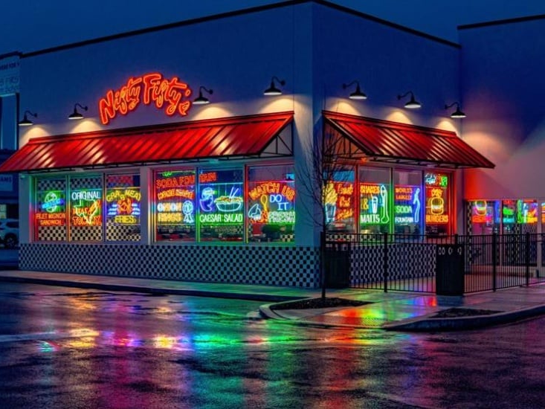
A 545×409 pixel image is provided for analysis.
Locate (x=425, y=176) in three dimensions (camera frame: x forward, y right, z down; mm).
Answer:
(26146, 4468, -814)

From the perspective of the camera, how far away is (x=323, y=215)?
67.1 feet

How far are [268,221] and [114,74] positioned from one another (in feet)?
24.1

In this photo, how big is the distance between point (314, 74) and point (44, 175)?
11.1 meters

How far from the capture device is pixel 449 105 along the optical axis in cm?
2712

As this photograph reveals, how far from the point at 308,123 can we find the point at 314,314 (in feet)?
21.3

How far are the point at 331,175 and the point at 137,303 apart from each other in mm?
5126

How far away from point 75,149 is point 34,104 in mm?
3332

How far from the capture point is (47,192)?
29367mm

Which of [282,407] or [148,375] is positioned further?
[148,375]

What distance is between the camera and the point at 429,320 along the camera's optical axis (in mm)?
15661

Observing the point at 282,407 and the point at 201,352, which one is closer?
the point at 282,407

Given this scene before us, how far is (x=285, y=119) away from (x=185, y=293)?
500 cm

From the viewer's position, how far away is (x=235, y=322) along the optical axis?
16.4 meters

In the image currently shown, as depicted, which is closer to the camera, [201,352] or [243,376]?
[243,376]

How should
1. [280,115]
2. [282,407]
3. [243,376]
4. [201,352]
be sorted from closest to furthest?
[282,407] < [243,376] < [201,352] < [280,115]

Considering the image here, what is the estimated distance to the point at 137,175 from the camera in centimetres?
2653

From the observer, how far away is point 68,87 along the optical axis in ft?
93.5

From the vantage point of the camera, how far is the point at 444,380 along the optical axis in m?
10.2

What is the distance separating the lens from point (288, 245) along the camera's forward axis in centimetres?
2281

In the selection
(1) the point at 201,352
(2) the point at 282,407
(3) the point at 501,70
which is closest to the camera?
(2) the point at 282,407

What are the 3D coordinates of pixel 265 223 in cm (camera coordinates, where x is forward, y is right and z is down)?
(2348, -17, 49)

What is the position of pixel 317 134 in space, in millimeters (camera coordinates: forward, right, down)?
(22320, 1126, -1725)
